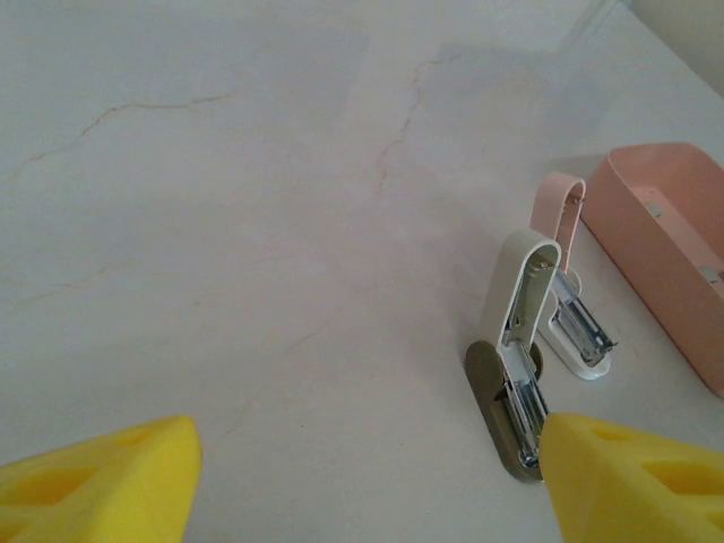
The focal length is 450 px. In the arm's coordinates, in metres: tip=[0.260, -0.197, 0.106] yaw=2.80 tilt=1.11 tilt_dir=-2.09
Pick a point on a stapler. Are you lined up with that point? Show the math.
Stapler: at (510, 396)
Spot straight below the gripper: (286, 505)
Error right in the picture ≈ 0.095 m
Error up in the picture ≈ 0.046 m
Picture right, in the arm's axes = (cos(yaw), sin(yaw)) = (cos(2.80), sin(2.80)) = (-0.942, 0.335)
Picture up, in the arm's axes = (-sin(yaw), cos(yaw)) = (-0.335, -0.942)
Move = error right × picture right + error up × picture up = 0.095 × (-0.942, 0.335) + 0.046 × (-0.335, -0.942) = (-0.105, -0.012) m
Target = tip + move = (0.260, -0.197) + (-0.105, -0.012) = (0.155, -0.209) m
Length of the move = √((-0.105)² + (-0.012)²) = 0.106 m
Lined up (within 0.02 m)? 0.106 ≥ 0.02, so no
